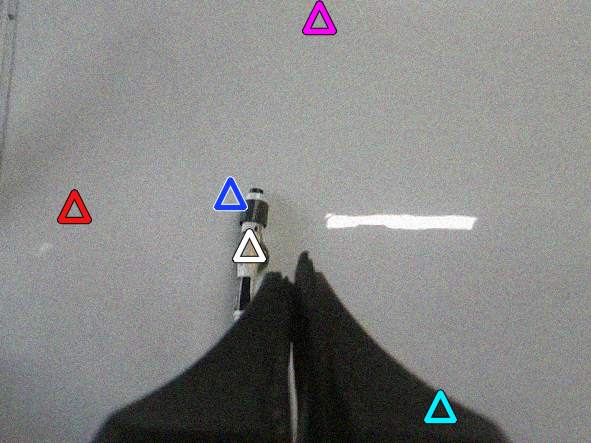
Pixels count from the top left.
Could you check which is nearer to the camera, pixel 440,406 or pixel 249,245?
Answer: pixel 440,406
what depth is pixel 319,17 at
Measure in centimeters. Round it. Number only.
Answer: 43
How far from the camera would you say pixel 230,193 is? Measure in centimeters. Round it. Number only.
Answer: 41
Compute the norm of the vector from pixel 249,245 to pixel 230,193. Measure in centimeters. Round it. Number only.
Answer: 6
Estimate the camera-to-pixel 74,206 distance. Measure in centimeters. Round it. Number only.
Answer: 41
